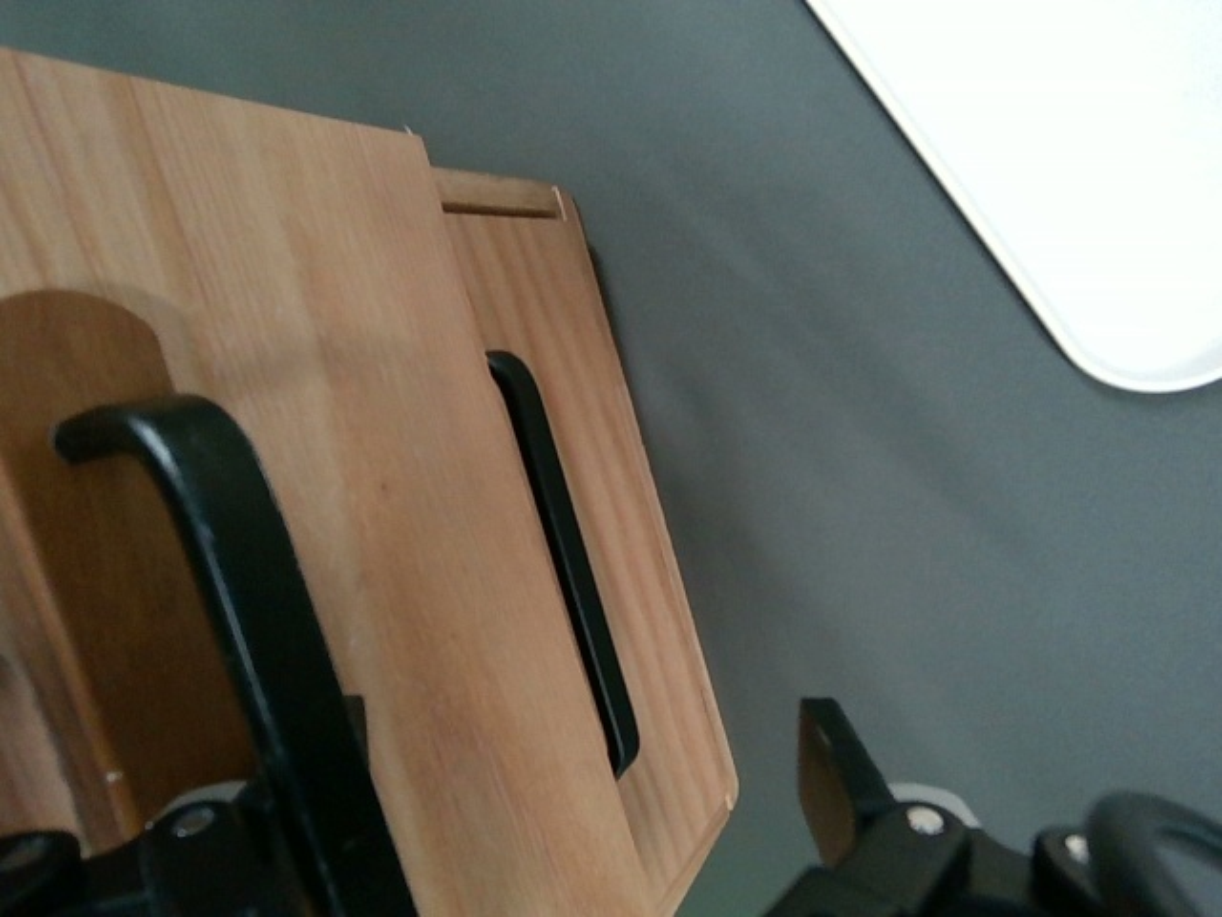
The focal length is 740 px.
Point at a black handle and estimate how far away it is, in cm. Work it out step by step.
Position in the image: (524, 402)
Endpoints: (506, 353), (631, 762)
Span in pixels = √((631 - 506)² + (762 - 353)²) = 428 px
Real span ≈ 15.6 cm
Depth = focal length × real span / span in pixels = 740 × 15.6 / 428 = 27.0 cm
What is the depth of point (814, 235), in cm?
31.8
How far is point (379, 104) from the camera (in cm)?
41.9
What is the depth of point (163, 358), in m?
0.139
